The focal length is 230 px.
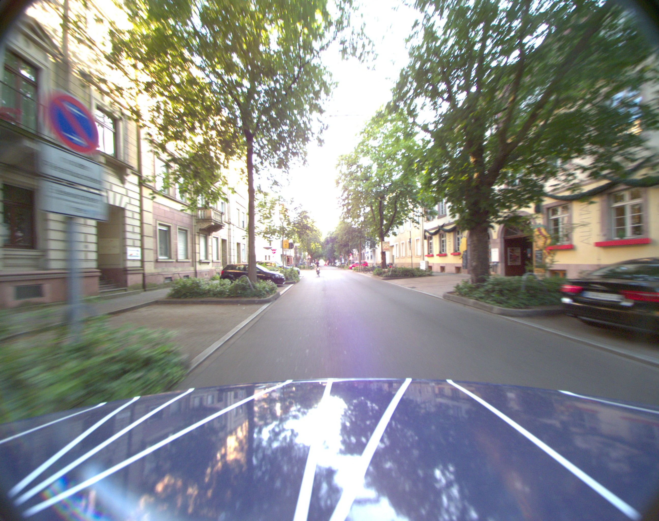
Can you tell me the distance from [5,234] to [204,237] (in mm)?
10498

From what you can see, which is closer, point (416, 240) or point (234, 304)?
point (234, 304)

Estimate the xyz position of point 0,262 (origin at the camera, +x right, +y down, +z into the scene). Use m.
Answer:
(-8.89, -0.01, 6.23)

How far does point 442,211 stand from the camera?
22.0 m

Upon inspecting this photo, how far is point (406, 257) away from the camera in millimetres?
30845

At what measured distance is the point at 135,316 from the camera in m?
7.17

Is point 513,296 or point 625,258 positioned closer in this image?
point 513,296

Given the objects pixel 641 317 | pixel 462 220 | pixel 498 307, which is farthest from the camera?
pixel 462 220

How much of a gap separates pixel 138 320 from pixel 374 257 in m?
46.1

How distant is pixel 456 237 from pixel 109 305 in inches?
864

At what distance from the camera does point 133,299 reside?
379 inches

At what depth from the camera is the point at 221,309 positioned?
8.24 metres

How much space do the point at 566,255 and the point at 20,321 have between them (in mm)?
19655

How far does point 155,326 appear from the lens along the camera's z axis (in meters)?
6.23

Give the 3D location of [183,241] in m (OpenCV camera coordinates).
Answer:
(-9.26, -1.38, 14.59)

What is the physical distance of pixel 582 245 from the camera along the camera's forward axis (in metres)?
9.96

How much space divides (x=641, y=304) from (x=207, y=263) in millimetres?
19254

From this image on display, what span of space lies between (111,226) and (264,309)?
7.69m

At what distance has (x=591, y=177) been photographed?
547 centimetres

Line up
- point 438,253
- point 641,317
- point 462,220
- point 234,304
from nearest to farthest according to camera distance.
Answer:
point 641,317, point 462,220, point 234,304, point 438,253

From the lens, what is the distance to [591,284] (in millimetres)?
4338

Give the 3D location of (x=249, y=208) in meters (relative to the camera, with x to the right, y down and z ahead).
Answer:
(-3.28, -2.19, 9.35)
